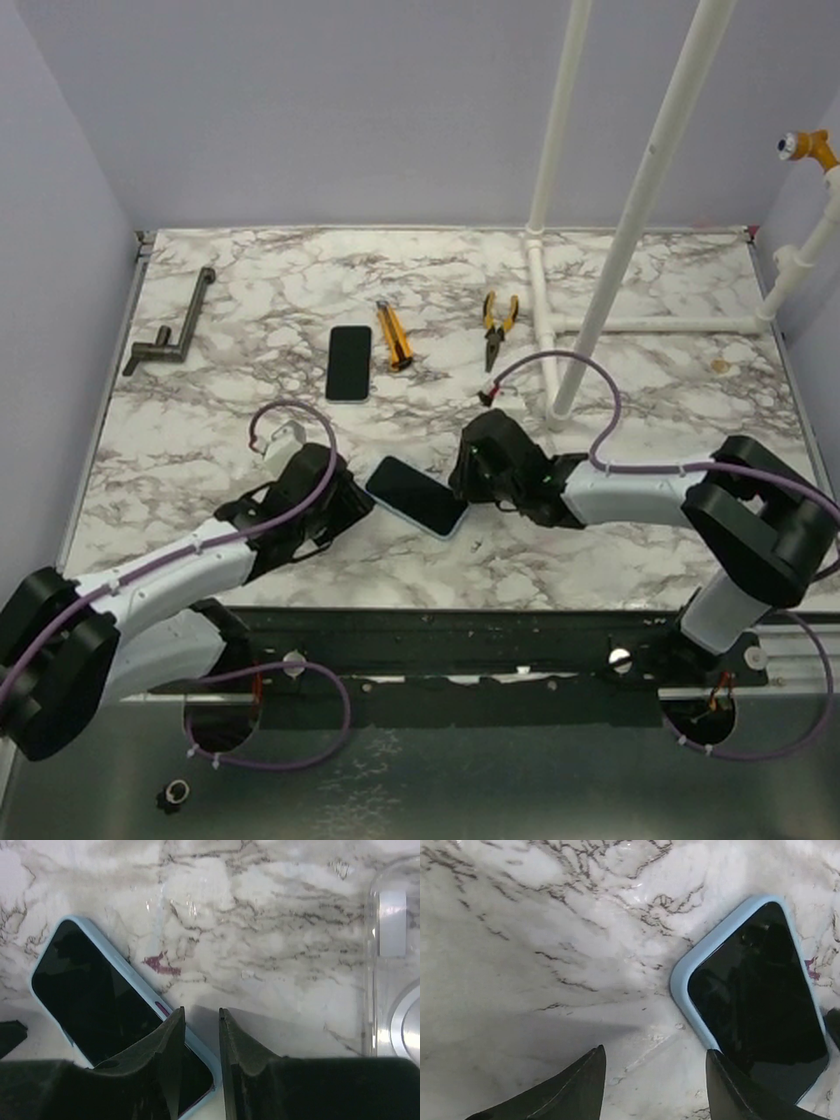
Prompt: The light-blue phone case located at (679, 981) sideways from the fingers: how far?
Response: Right by 11 mm.

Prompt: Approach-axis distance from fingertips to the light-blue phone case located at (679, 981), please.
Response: ~28 mm.

